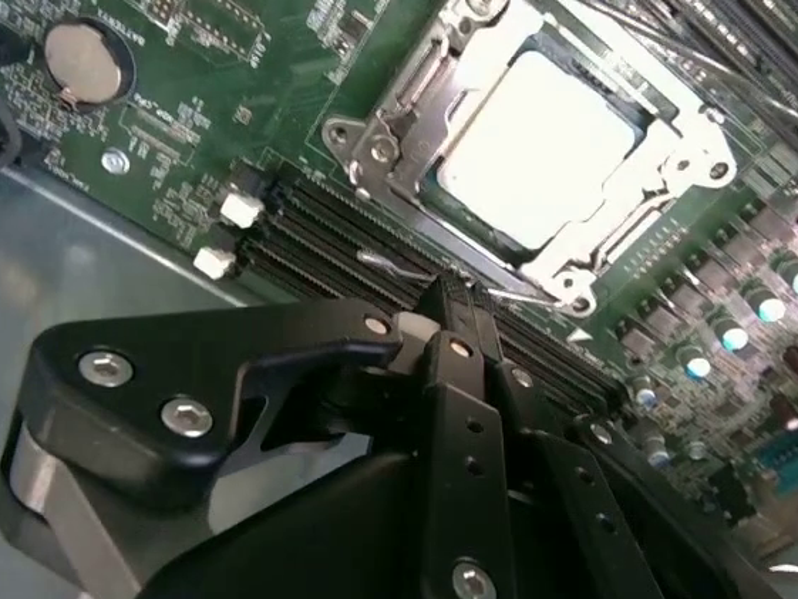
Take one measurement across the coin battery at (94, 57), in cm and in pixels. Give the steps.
Physical size ~ 2.3 cm
Endpoints: (50, 79), (126, 43)
Size in pixels = sqrt((126 - 50)**2 + (79 - 43)**2) = 84 px
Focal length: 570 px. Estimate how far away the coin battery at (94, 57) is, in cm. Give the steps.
Depth = focal length * physical size / size in pixels = 570 * 2.3 / 84 = 15.6 cm
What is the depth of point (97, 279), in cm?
17.3
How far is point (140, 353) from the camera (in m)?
0.075
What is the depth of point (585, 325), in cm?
19.2
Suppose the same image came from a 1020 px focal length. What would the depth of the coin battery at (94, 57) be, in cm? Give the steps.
Depth = focal length * physical size / size in pixels = 1020 * 2.3 / 84 = 27.9 cm
